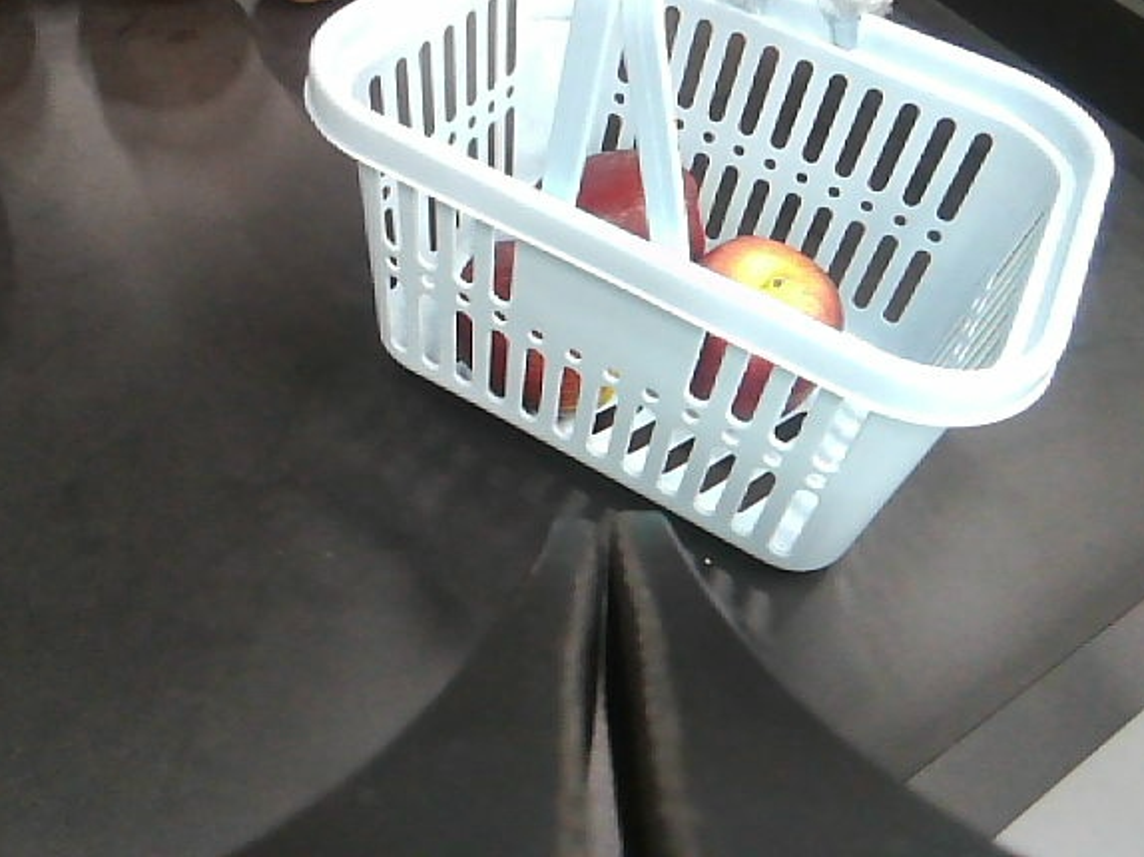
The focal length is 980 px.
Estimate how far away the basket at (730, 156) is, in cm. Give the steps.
Real span ~ 23.0 cm
Edge pixels: (493, 413), (864, 13)
Span in pixels = sqrt((864 - 493)**2 + (413 - 13)**2) = 546 px
Depth = focal length * real span / span in pixels = 980 * 23.0 / 546 = 41.3 cm
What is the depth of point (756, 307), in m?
0.288
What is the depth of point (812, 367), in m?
0.286
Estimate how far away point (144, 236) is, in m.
0.480
